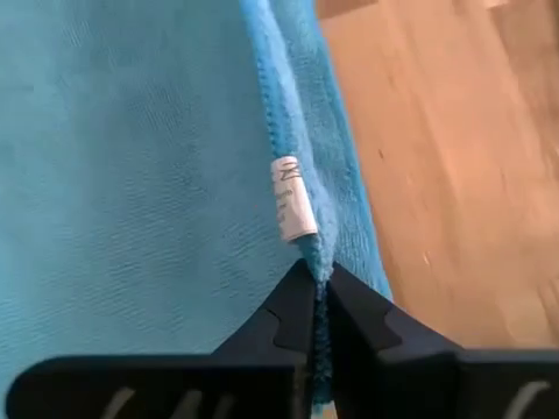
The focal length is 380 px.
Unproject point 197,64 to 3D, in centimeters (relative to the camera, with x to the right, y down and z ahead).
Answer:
(-3.4, -6.0, 15.6)

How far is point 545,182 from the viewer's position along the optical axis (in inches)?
6.29

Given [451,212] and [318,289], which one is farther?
[451,212]

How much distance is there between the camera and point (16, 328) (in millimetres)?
151

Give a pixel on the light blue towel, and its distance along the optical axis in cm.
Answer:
[114, 175], 15.6 cm

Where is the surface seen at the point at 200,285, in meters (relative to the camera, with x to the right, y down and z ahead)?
(-0.031, 0.030, 0.150)

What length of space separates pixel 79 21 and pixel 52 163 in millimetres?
61

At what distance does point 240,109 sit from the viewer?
153 mm

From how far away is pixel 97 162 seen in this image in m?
0.16

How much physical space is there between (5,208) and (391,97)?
16.9 cm

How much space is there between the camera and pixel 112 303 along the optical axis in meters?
0.15

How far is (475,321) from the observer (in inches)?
6.08

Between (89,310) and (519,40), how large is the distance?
8.53 inches

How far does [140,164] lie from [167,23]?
0.197 feet

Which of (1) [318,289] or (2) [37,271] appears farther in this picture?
(2) [37,271]

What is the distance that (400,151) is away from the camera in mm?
160

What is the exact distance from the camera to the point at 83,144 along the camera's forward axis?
15.8cm
